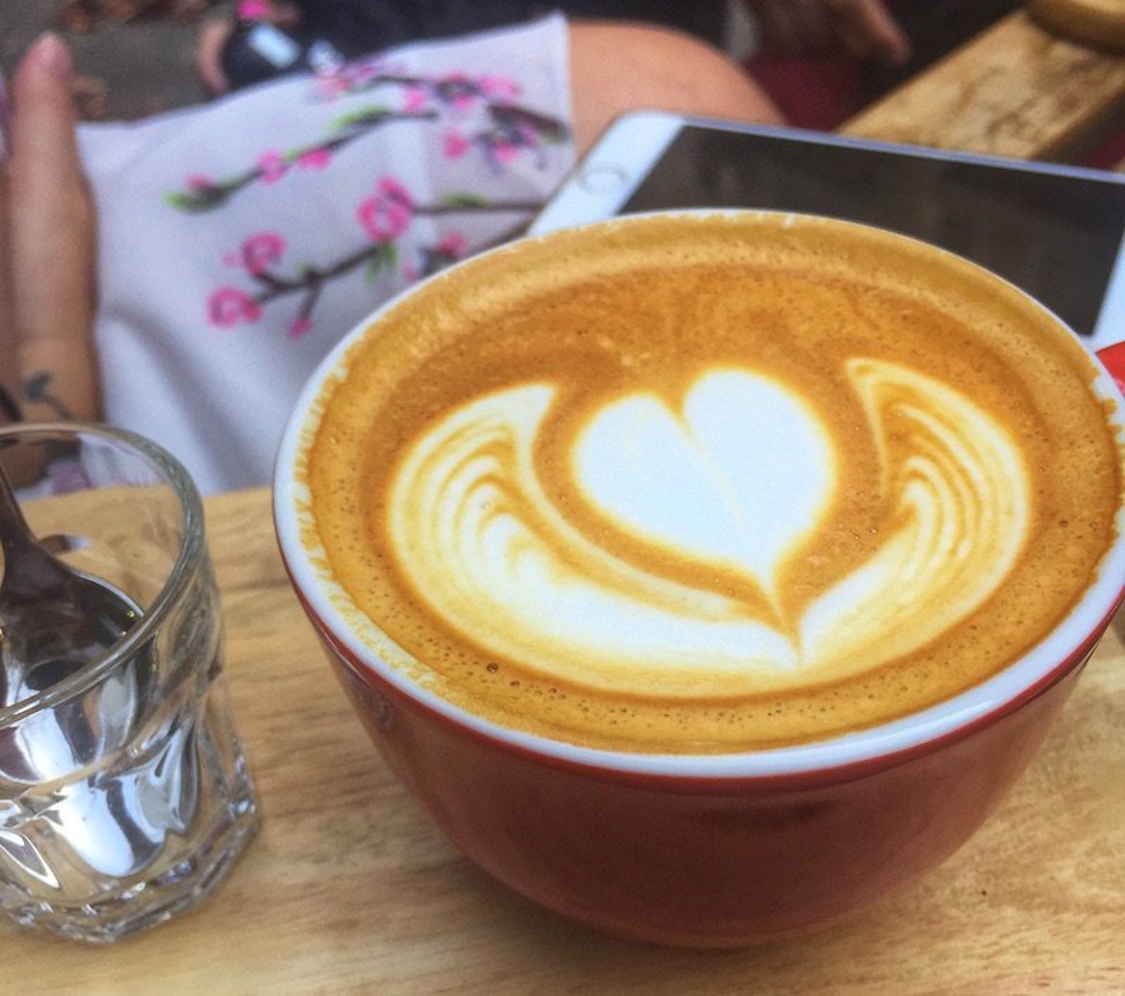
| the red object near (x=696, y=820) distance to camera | 25.2 cm |
